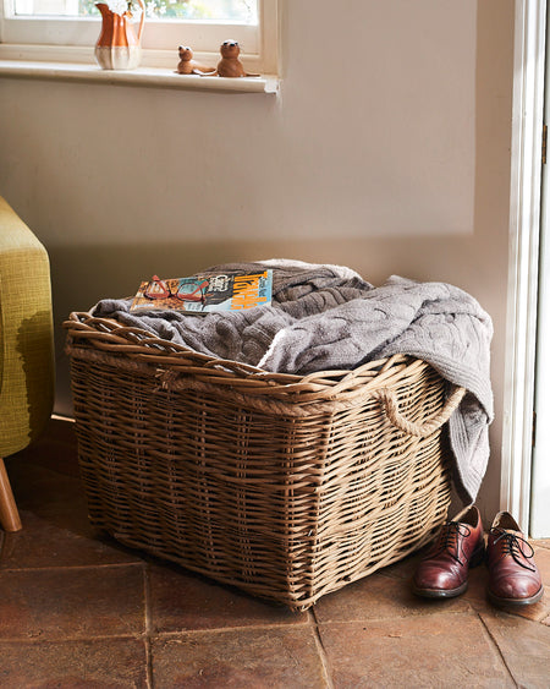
<question>wondering how long the magazine is
[feet]</question>
<answer>0.9</answer>
<question>Tell me the width of the wooden bird ornament @ (230, 63) in the real world. [feet]</question>
<answer>0.3</answer>
<question>Estimate the distance between the camera and the magazine. [feet]</question>
<answer>8.4</answer>
<question>What's the real length of the woven rattan basket @ (259, 460), longest dimension, in feet?</question>
<answer>2.3</answer>
